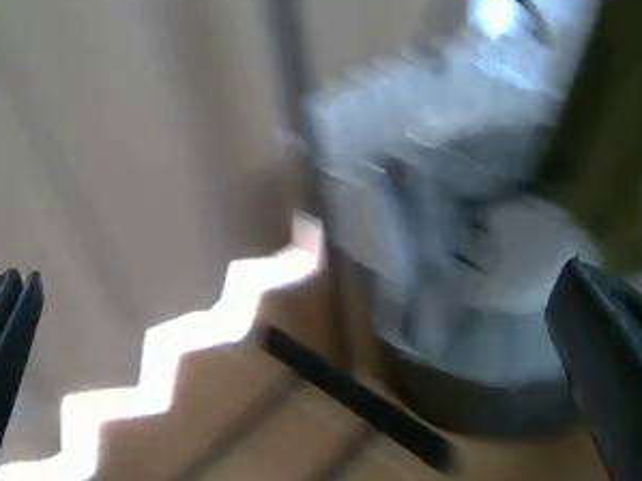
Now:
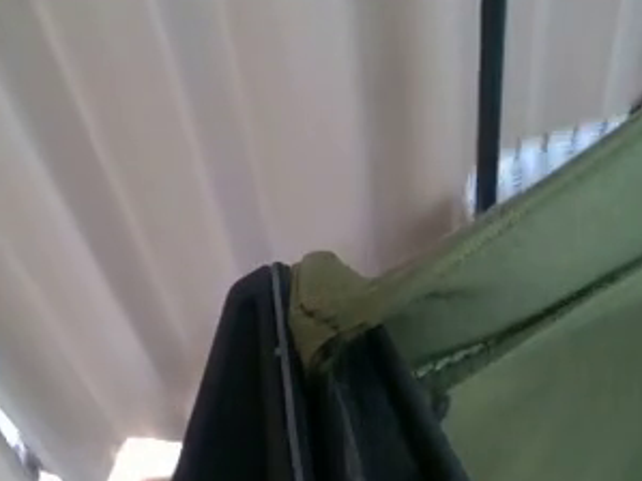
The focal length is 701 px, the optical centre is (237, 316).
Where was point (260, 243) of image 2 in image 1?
[94, 230]
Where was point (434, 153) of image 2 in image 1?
[252, 115]
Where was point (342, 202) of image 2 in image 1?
[170, 176]
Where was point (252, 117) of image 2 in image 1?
[57, 98]
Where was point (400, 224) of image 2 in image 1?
[233, 191]
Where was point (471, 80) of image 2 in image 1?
[273, 37]
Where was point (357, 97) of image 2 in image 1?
[162, 64]
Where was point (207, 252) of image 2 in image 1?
[38, 246]
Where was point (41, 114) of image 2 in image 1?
out of view
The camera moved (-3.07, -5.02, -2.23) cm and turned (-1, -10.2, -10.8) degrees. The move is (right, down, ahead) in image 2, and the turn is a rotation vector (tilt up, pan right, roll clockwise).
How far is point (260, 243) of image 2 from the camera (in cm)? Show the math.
Same point in image 1: (94, 230)
Lens distortion: small
With the camera's turn undone = (94, 230) rotated by (1, 10.2, 10.8) degrees = (239, 206)
Parallax in y = 206 - 243 = -37 px
Pixels from centre = 206 - 316 = -110 px
Depth = (focal length * move down - pixels from centre * move ahead) / parallax = (701 * (-5.02) - (-110) * (-2.23)) / (-37) = (-3519.02 - 245.3) / (-37) = -3764.32 / (-37) = 101.7 cm
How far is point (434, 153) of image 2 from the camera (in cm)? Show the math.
Same point in image 1: (252, 115)
Lens distortion: small
With the camera's turn undone = (252, 115) rotated by (1, 10.2, 10.8) degrees = (419, 115)
Parallax in y = 115 - 153 = -38 px
Pixels from centre = 115 - 316 = -201 px
Depth = (focal length * move down - pixels from centre * move ahead) / parallax = (701 * (-5.02) - (-201) * (-2.23)) / (-38) = (-3519.02 - 448.23) / (-38) = -3967.25 / (-38) = 104.4 cm
